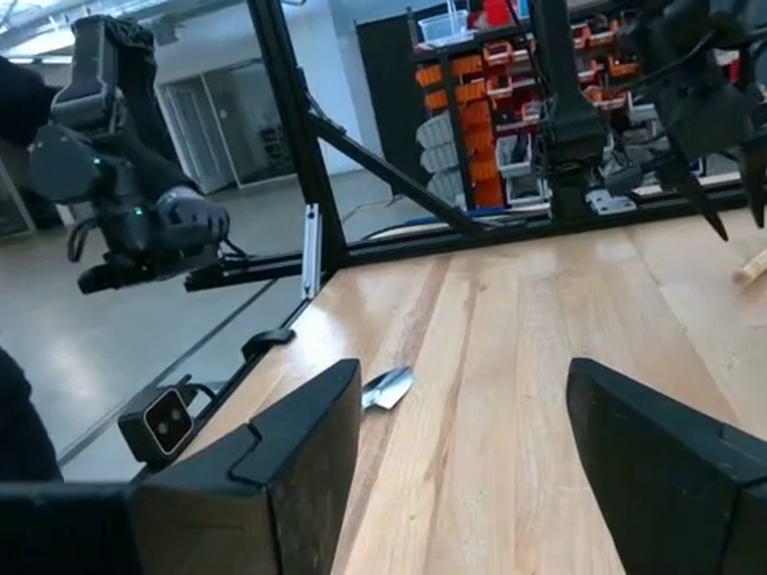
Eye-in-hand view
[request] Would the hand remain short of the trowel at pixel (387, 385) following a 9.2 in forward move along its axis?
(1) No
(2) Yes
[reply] (2)
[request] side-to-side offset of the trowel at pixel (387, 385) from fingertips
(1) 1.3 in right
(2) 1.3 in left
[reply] (2)
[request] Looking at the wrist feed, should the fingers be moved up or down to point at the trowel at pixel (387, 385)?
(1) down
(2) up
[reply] (1)
